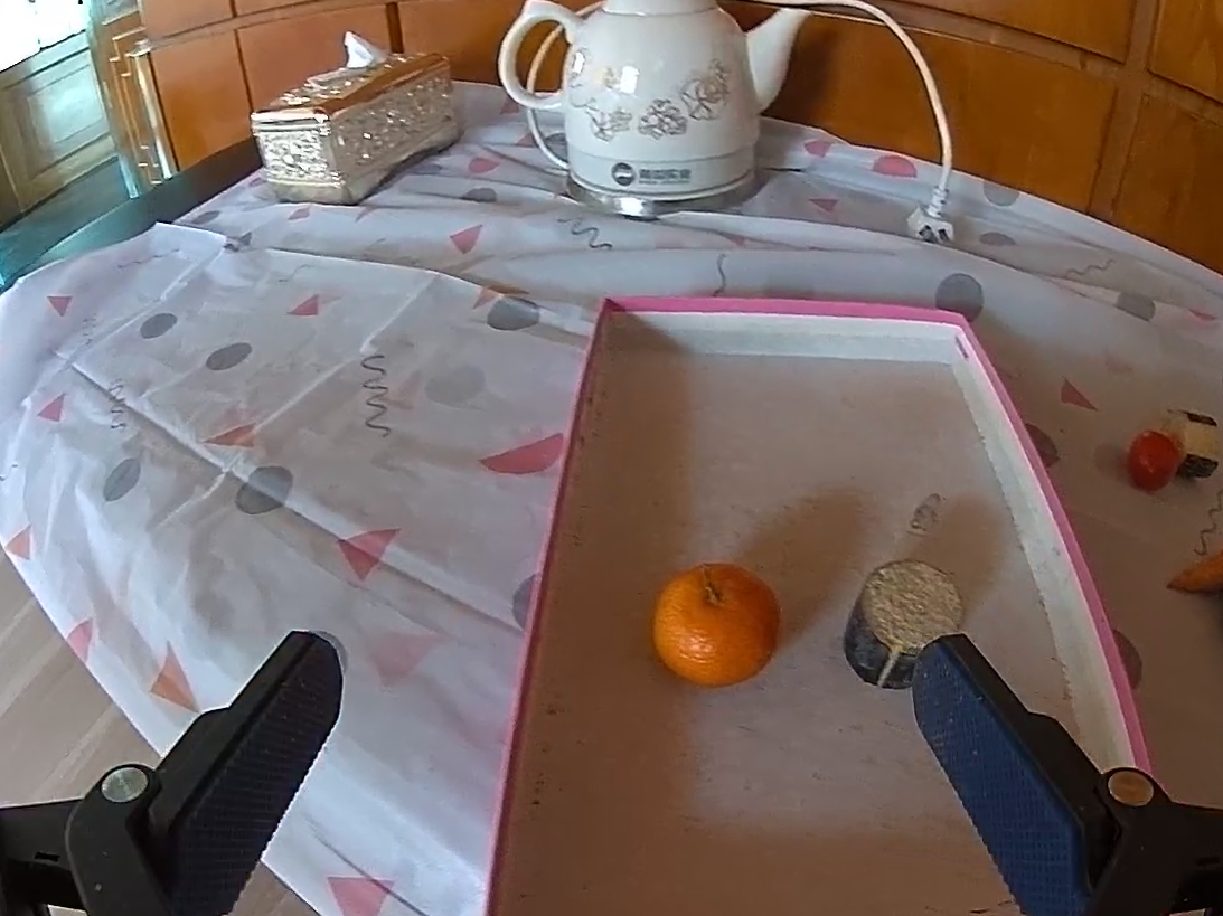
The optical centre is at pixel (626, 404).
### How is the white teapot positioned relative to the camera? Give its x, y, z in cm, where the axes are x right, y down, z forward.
2.7, -23.3, 42.7

